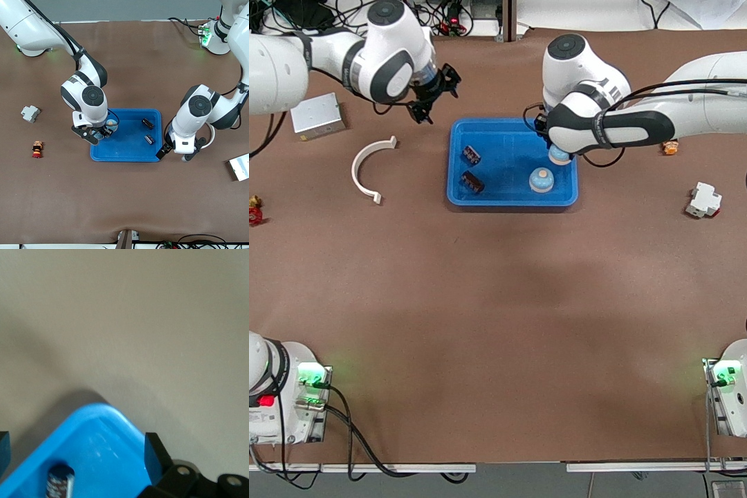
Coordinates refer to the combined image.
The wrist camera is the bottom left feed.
Q1. Find: distance between gripper tips and the dark cylinder located at (59, 481). (Unit: inches)
A1. 3.4

